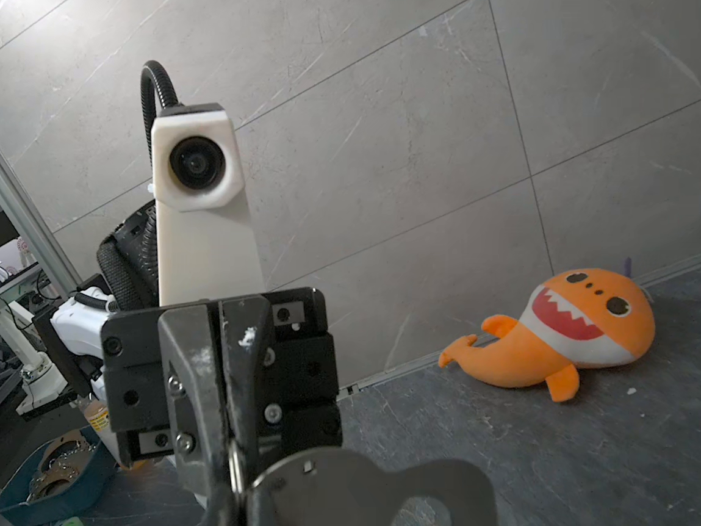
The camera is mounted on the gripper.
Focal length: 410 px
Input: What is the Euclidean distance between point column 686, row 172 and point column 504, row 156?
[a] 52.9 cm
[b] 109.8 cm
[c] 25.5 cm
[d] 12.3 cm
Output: c
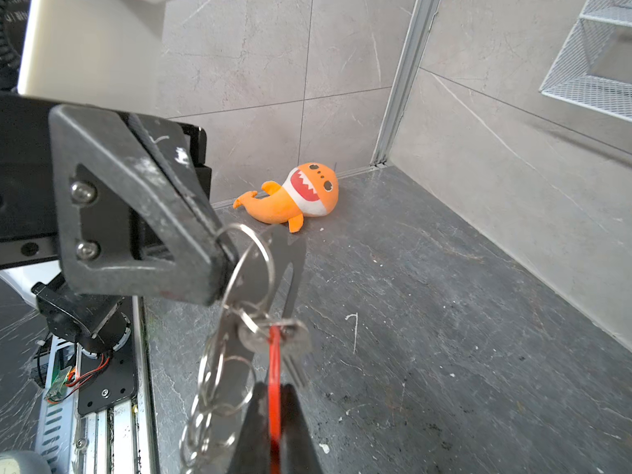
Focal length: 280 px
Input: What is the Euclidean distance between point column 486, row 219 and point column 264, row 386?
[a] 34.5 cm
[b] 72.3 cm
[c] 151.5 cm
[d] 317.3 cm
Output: b
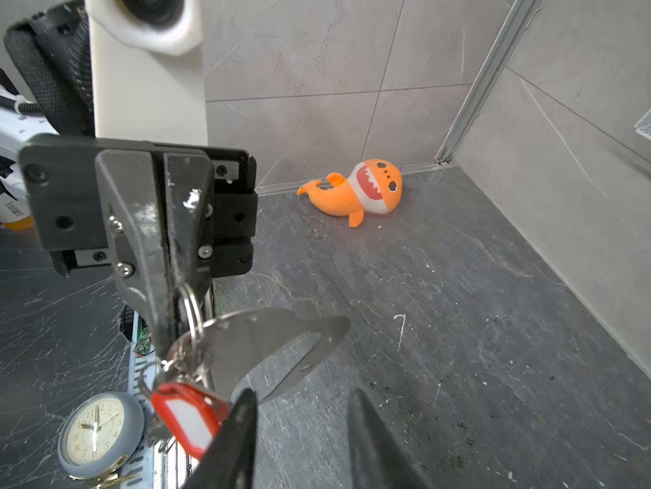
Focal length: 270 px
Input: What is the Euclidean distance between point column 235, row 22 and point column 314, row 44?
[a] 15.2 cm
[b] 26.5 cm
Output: a
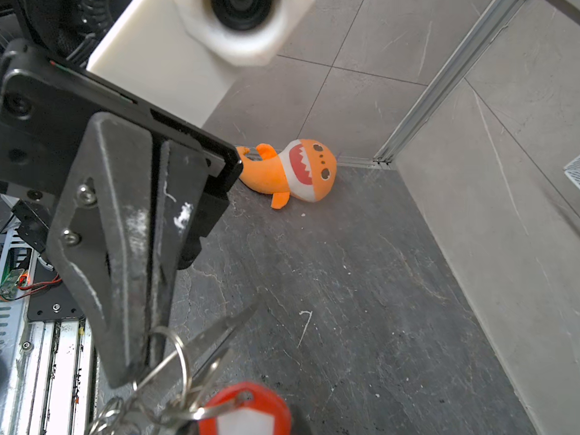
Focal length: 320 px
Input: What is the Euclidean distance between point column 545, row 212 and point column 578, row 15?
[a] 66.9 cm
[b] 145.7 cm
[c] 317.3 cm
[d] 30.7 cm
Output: d
